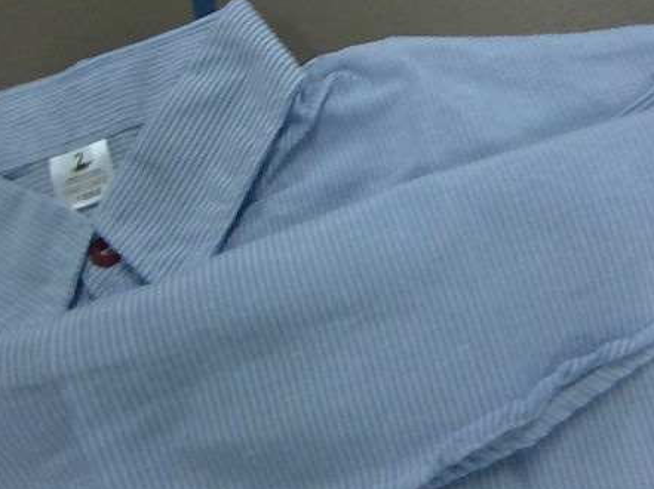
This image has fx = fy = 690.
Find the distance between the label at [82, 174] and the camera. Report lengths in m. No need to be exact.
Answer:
0.27 m.
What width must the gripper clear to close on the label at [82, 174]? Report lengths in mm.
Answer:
25 mm.
